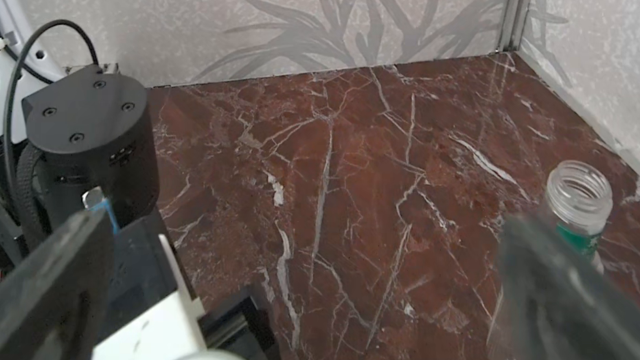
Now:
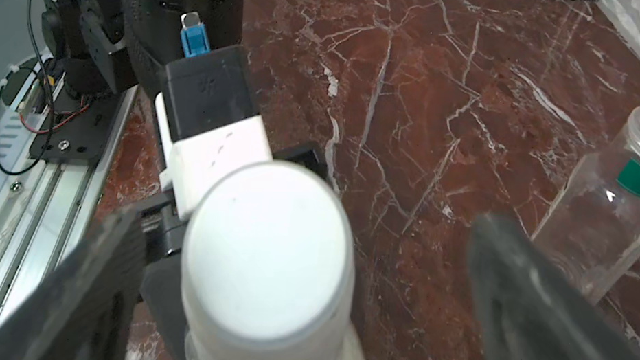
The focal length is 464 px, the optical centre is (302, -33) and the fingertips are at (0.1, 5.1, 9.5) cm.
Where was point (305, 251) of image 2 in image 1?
out of view
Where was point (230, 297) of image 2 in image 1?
out of view
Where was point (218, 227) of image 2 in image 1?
out of view
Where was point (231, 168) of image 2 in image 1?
out of view
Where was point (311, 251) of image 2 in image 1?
out of view
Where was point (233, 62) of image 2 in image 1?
[141, 239]
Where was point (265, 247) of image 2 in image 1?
out of view
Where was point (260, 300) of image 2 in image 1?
out of view
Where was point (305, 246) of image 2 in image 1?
out of view
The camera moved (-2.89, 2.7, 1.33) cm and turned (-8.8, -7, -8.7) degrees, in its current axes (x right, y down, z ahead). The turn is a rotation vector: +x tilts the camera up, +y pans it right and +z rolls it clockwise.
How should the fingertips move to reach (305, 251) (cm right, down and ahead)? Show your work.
Match in image 1: out of view, so can't triangulate
Estimated depth ≈ 10.4 cm
Right of the camera ≈ 0.1 cm
Down from the camera ≈ 5.9 cm
Offset = (right, down, depth) − fingertips = (0.1, 5.9, 10.4) − (0.1, 5.1, 9.5) = (0.0, 0.8, 0.9) cm
Between the fingers? maybe
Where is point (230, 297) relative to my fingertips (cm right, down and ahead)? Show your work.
Match in image 1: out of view, so can't triangulate
Estimated depth ≈ 9.8 cm
Right of the camera ≈ -1.5 cm
Down from the camera ≈ 6.5 cm
Offset = (right, down, depth) − fingertips = (-1.5, 6.5, 9.8) − (0.1, 5.1, 9.5) = (-1.6, 1.4, 0.3) cm
Between the fingers? maybe
